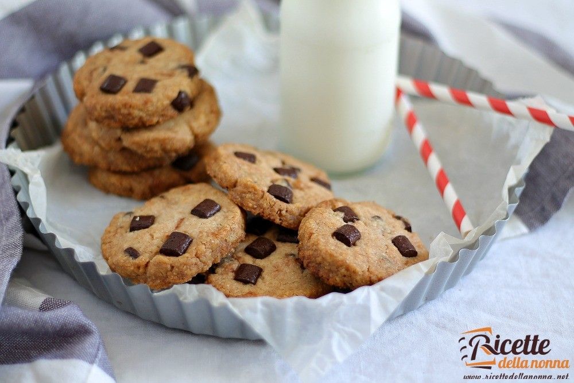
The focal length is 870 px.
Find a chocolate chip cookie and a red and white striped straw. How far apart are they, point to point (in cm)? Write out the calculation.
Chocolate chip cookie: at (174, 236), depth ≈ 38.1 cm
Red and white striped straw: at (433, 162), depth ≈ 45.5 cm
Offset across the image ≈ 13.0 cm
Depth offset = 45.5 - 38.1 = 7.4 cm
Total distance = √(offset across the image² + depth offset²) = √(13.0² + 7.4²) = 15.0 cm
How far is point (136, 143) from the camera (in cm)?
42.4
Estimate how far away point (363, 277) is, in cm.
36.8
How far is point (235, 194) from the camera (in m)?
0.400
